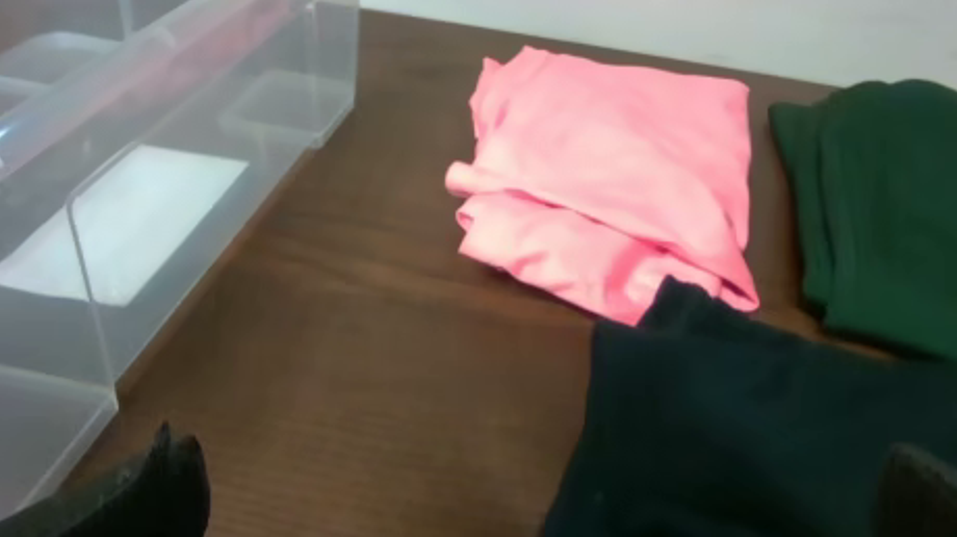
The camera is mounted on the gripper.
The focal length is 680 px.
Aligning with the black garment seen at (704, 529). Lateral correction? Vertical correction?

Right 5.4 cm, then down 10.6 cm.

Sideways distance, fingertips to the green garment seen at (949, 261)?

Right 20.6 cm.

Estimate how much forward motion is left before the fingertips draw even with the black garment seen at (704, 529).

Around 9.2 cm.

How far away along the pointing direction is the green garment seen at (949, 261) from the gripper fingertips?

Around 23.5 cm.

